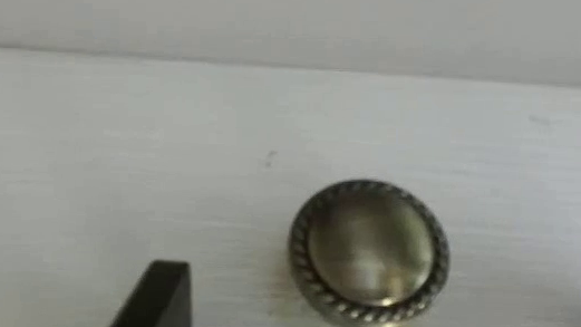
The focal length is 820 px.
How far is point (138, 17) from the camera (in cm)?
22.1
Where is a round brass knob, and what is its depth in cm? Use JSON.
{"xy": [369, 249], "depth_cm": 17.4}
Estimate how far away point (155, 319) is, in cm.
13.0
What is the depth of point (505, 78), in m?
0.219
